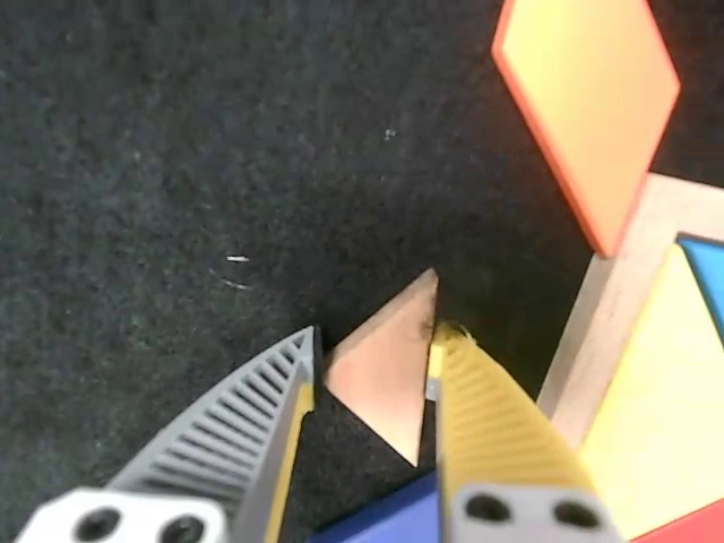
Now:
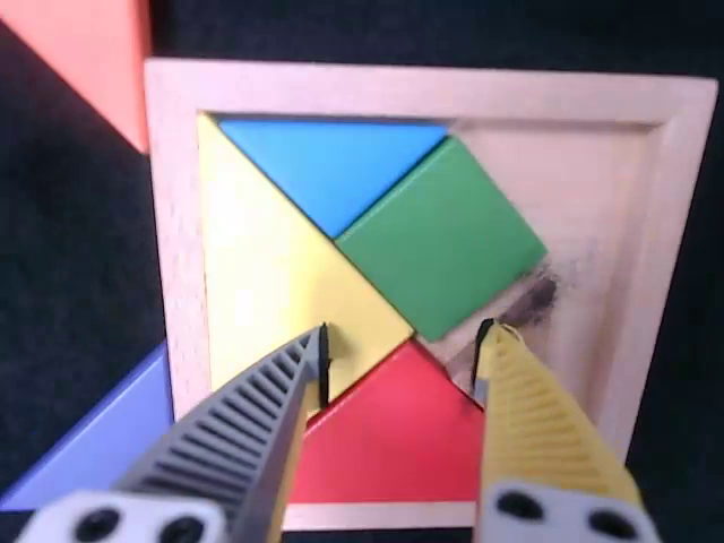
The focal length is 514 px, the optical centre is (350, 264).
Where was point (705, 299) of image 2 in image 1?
out of view
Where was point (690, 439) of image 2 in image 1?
out of view
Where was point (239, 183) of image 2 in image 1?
[683, 303]
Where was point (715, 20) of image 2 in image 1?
out of view
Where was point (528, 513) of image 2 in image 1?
on the gripper
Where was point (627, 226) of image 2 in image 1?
out of view
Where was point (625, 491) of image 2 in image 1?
on the gripper
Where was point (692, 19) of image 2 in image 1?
out of view
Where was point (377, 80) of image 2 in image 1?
out of view
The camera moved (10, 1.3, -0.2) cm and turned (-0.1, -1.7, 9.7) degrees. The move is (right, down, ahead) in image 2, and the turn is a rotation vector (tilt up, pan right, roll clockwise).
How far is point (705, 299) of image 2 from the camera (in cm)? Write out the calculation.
In image 1: out of view, so can't triangulate
Depth by eye ≈ 13.3 cm
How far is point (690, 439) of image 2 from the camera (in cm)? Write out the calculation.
In image 1: out of view, so can't triangulate
Depth by eye ≈ 14.7 cm
